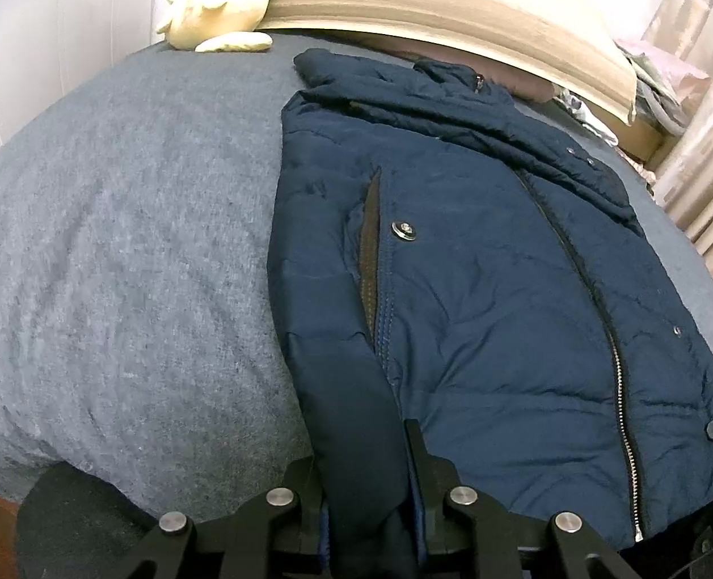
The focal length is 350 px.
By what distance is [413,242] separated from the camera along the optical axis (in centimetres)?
19.5

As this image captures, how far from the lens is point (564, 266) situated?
23.6cm

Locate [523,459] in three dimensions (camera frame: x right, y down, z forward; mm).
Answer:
(74, 72, 126)

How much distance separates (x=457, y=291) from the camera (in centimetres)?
18.0

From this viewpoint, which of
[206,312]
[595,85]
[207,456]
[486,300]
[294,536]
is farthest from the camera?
[595,85]

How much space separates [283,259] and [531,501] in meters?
0.146

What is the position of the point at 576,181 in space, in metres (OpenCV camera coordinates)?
(0.256, -0.138, 0.340)

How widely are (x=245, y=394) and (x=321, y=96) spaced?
275 millimetres

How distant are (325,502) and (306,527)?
0.013 meters

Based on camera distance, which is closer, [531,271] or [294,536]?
[294,536]

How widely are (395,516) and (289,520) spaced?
0.029m

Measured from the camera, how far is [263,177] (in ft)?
0.613

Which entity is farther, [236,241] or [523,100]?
[523,100]

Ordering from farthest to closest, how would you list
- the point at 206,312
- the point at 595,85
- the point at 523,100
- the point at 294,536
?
the point at 523,100
the point at 595,85
the point at 206,312
the point at 294,536

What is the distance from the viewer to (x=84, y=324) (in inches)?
3.99

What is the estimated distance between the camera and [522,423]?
0.138 meters

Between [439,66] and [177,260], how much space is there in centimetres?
47.9

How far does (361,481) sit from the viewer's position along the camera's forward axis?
8.5cm

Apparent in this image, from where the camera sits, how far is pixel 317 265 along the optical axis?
0.145 metres

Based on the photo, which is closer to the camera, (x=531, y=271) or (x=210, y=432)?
(x=210, y=432)

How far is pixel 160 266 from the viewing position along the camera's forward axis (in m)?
0.128

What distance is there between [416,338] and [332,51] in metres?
0.592

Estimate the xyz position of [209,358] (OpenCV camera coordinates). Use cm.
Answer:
(-5.1, 2.2, 11.0)
